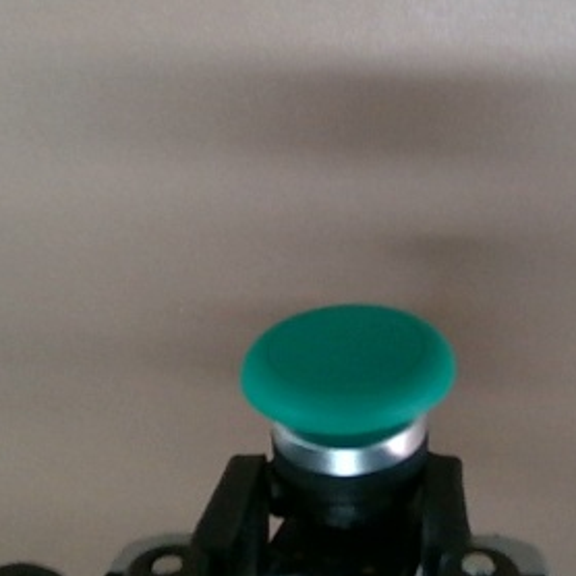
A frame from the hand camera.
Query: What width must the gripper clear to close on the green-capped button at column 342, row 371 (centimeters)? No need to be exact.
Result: 4cm
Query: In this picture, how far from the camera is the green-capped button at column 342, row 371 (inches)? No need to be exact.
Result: 6in
